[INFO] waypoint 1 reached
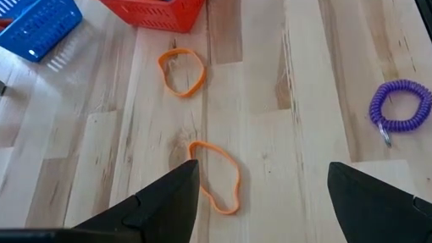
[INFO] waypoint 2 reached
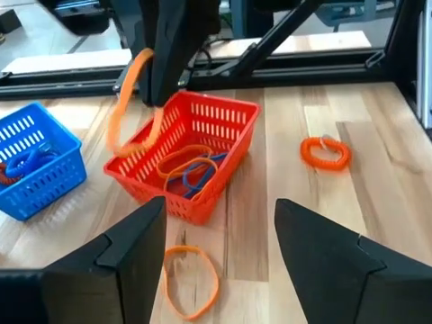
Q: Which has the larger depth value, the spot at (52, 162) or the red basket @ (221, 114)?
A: the red basket @ (221, 114)
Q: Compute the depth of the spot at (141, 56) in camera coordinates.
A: 16.9 centimetres
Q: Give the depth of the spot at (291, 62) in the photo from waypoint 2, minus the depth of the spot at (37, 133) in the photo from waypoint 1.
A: 15.7 centimetres
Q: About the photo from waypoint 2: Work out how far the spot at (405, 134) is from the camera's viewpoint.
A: 35.6 centimetres
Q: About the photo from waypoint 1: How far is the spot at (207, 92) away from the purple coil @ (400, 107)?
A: 18.1 centimetres
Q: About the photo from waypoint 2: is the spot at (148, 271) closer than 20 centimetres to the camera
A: yes
